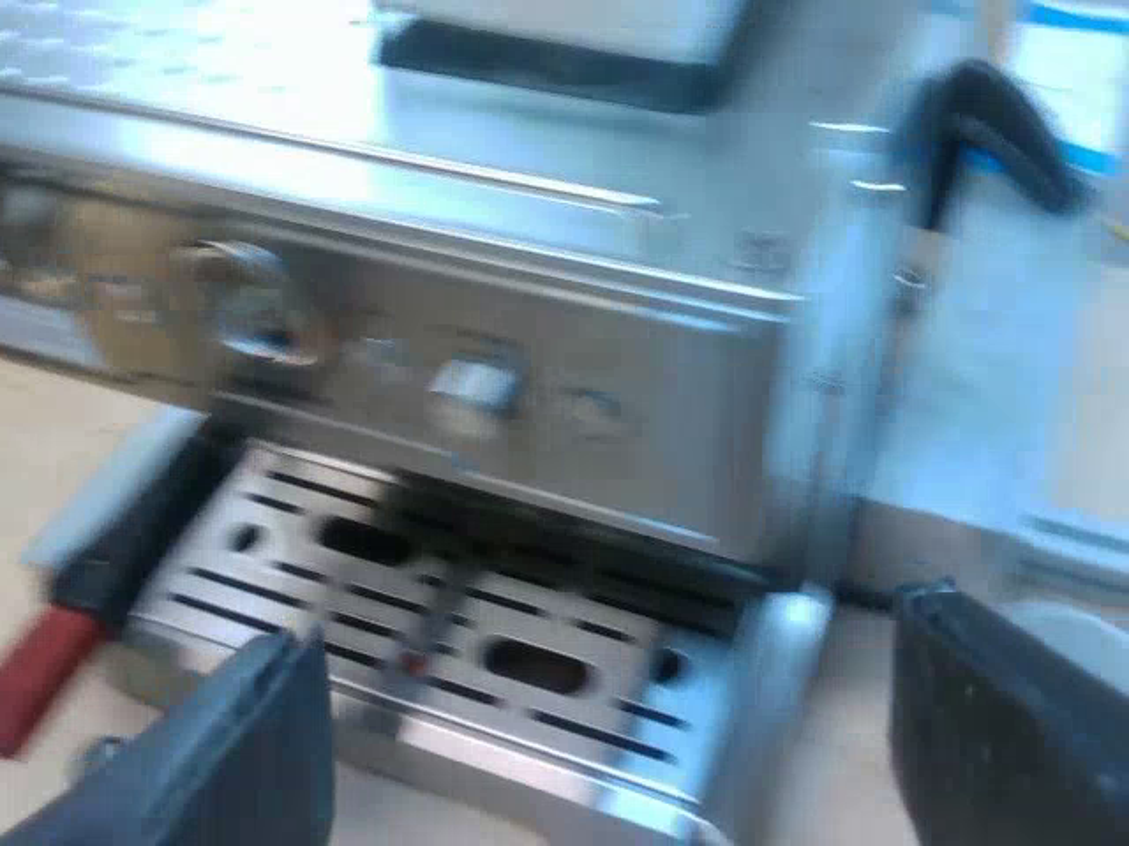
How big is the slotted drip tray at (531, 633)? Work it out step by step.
True size ≈ 27.5 cm
Opposite edges: (192, 526), (725, 689)
Size in the image = √((725 − 192)² + (689 − 526)²) = 557 px
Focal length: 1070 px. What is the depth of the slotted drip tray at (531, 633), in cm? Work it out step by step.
Depth = focal length × true size / size in the image = 1070 × 27.5 / 557 = 52.8 cm
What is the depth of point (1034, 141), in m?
0.626
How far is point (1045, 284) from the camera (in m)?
0.585
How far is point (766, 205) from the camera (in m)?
0.246
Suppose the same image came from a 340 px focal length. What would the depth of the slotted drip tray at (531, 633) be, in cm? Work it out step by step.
Depth = focal length × true size / size in the image = 340 × 27.5 / 557 = 16.8 cm
